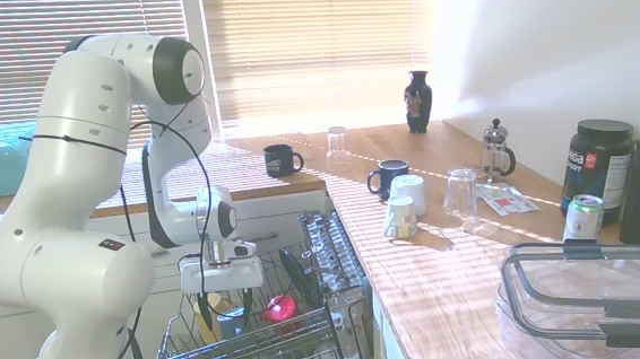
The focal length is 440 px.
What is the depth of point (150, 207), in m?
0.922
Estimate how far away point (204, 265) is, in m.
1.072
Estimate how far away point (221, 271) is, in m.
1.075
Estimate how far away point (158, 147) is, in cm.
83.4
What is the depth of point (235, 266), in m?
1.076
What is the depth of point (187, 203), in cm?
97.7
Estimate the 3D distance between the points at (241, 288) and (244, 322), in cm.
8.4
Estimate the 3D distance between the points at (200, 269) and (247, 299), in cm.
13.5
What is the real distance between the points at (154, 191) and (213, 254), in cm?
22.2
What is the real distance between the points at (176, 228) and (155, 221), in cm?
4.6
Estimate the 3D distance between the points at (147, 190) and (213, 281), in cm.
29.3
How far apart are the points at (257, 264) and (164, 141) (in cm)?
38.6
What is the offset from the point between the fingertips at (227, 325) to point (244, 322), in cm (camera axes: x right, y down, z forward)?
4.4, -1.1, -1.1
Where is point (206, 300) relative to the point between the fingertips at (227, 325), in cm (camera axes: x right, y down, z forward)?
-4.9, -6.5, -1.3
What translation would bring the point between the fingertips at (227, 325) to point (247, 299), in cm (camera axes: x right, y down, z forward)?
5.0, -6.7, -1.2
